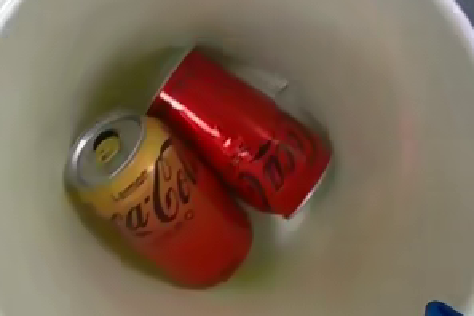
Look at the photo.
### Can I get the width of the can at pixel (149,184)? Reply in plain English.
6.5 centimeters

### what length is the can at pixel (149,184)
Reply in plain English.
It's 12.3 centimeters long.

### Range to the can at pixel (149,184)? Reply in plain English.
That's 34.8 centimeters.

